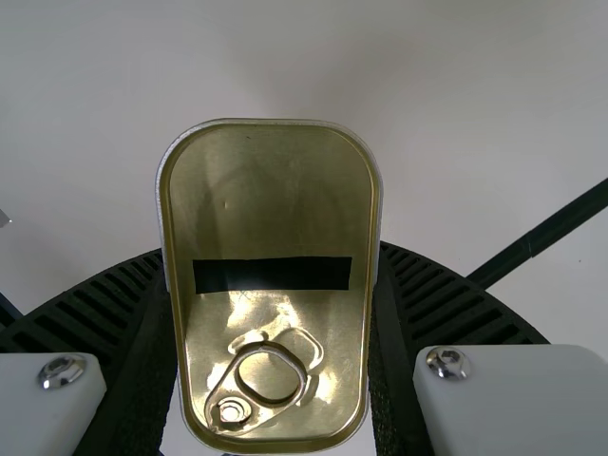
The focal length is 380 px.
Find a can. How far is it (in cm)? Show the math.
Location: (269, 203)
Edges: (167, 286), (372, 286)
Size in pixels = 372 - 167 = 205 px
Real size ≈ 5.2 cm
Depth = focal length · real size / size in pixels = 380 · 5.2 / 205 = 9.6 cm
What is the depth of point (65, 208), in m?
0.231
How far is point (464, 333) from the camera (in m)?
0.078
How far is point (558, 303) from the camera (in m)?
0.279
